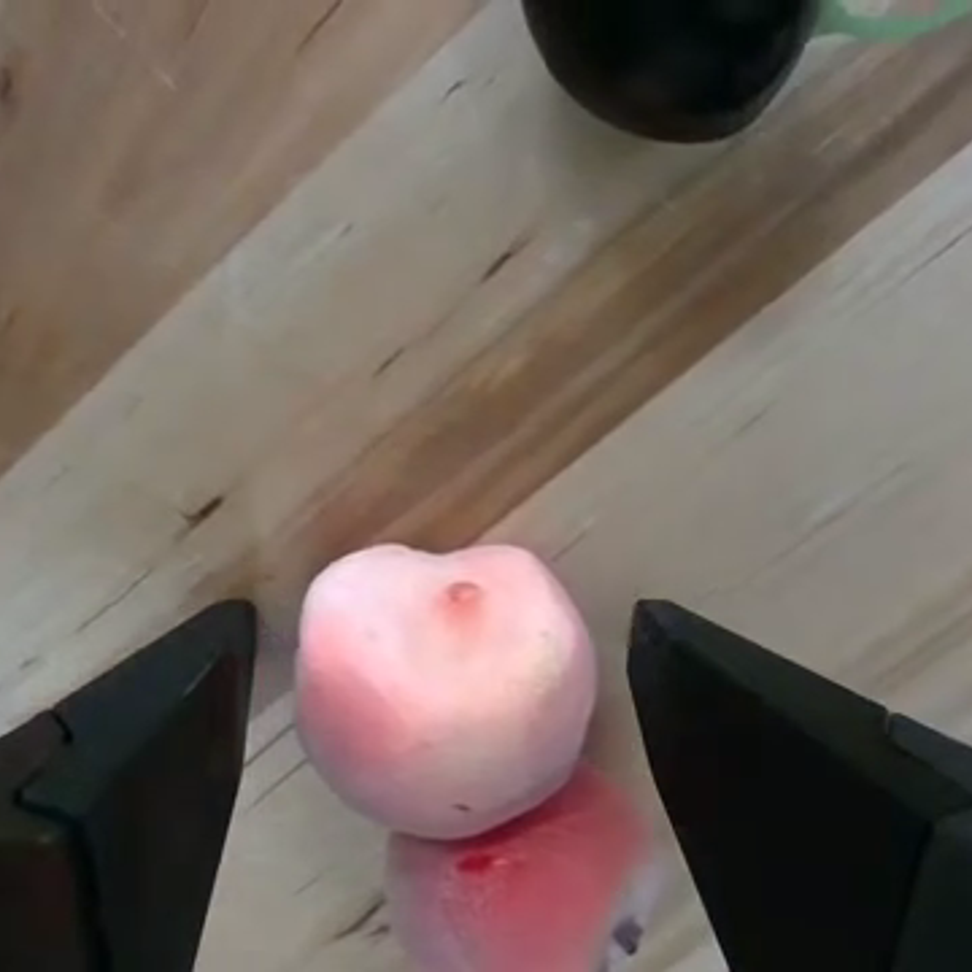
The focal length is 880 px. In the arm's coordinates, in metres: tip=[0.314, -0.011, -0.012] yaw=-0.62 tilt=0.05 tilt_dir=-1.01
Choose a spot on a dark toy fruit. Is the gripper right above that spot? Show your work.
Dark toy fruit: at (670, 52)
Where the gripper would land: (458, 645)
Offset right in the image ~ 0.013 m
Offset up in the image ~ 0.065 m
Image right, in the arm's axes = (cos(yaw), sin(yaw)) = (cos(-0.62), sin(-0.62)) = (0.814, -0.581)
Image up, in the arm's axes = (-sin(yaw), cos(yaw)) = (0.581, 0.814)
Move = offset right * image right + offset up * image up = 0.013 * (0.814, -0.581) + 0.065 * (0.581, 0.814) = (0.048, 0.045) m
Goal = tip + move = (0.314, -0.011) + (0.048, 0.045) = (0.362, 0.034) m
Length of the move = sqrt(0.048**2 + 0.045**2) = 0.066 m
Lined up (within 0.02 m)? 0.066 >= 0.02, so no
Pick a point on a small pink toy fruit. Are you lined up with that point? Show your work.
Small pink toy fruit: at (446, 684)
Where the gripper would land: (458, 645)
Offset right in the image ~ -0.005 m
Offset up in the image ~ 0.010 m, ignoring height (the point only appears below the landing spot because of the viewpoint)
Image right, in the arm's axes = (cos(yaw), sin(yaw)) = (cos(-0.62), sin(-0.62)) = (0.814, -0.581)
Image up, in the arm's axes = (-sin(yaw), cos(yaw)) = (0.581, 0.814)
Move = offset right * image right + offset up * image up = -0.005 * (0.814, -0.581) + 0.010 * (0.581, 0.814) = (0.002, 0.011) m
Goal = tip + move = (0.314, -0.011) + (0.002, 0.011) = (0.316, 0.000) m
Length of the move = sqrt(0.002**2 + 0.011**2) = 0.011 m
Lined up (within 0.02 m)? 0.011 < 0.02, so yes
